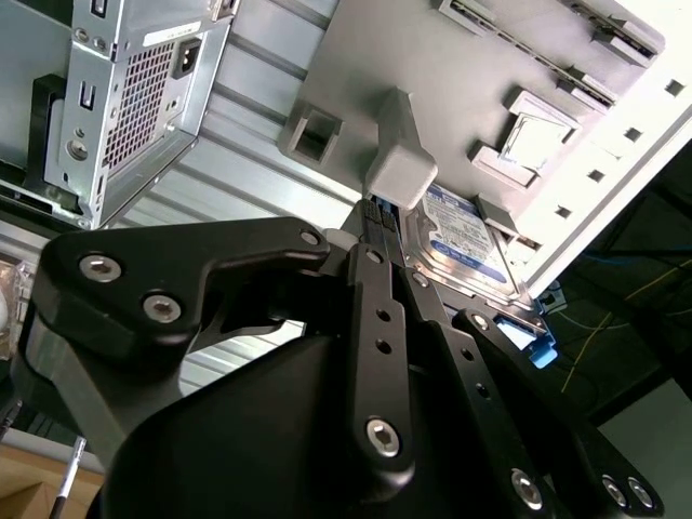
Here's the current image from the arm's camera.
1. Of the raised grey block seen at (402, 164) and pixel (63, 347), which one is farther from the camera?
I think the raised grey block seen at (402, 164).
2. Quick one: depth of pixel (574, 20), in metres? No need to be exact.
Roughly 0.29 m.
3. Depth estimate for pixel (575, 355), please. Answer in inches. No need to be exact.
Roughly 61 in.
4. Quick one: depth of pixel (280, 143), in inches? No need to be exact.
14 in from the camera.
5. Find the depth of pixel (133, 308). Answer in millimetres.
It's about 68 mm away.
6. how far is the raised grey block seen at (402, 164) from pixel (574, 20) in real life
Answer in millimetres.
Approximately 193 mm.
